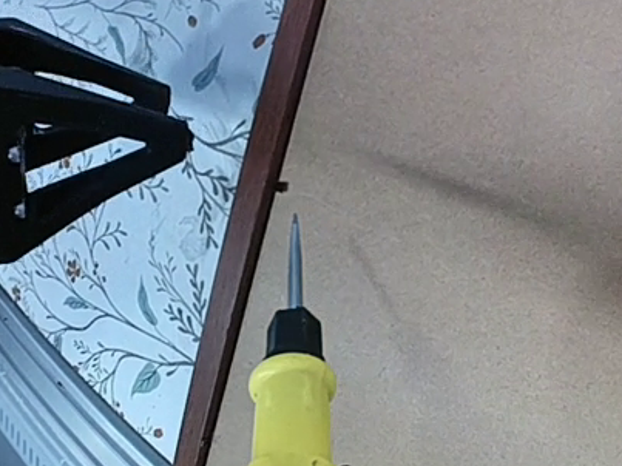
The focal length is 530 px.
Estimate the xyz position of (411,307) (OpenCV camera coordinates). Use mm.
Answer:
(37, 28, 193)

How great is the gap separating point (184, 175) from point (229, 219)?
0.04 metres

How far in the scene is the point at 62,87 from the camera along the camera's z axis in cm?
14.8

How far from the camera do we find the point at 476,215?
17.9 cm

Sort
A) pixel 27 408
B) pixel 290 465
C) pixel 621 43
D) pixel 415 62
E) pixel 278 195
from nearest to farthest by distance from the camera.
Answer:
pixel 290 465
pixel 621 43
pixel 415 62
pixel 278 195
pixel 27 408

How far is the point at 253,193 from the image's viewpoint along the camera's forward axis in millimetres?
226

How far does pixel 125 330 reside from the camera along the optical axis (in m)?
0.29

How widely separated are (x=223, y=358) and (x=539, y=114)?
0.17 m

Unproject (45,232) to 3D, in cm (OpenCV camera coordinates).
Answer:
(-9.1, 0.0, 16.6)

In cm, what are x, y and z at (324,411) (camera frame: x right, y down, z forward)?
(0.3, 3.5, 10.0)

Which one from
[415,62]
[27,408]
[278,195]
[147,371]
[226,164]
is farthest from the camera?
[27,408]

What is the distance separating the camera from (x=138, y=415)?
0.963 feet

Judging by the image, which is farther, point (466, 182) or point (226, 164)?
point (226, 164)

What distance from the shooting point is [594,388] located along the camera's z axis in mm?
157

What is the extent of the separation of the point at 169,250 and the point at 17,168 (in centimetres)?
12.8

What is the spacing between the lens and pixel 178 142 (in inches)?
7.13

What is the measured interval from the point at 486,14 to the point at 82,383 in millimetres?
323

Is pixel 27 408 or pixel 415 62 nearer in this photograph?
pixel 415 62

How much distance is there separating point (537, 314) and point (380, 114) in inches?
3.67

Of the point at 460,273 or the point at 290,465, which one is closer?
the point at 290,465

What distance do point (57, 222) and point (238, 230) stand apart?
8.5cm

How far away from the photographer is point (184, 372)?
26.9cm

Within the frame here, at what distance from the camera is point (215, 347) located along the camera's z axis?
0.789 ft
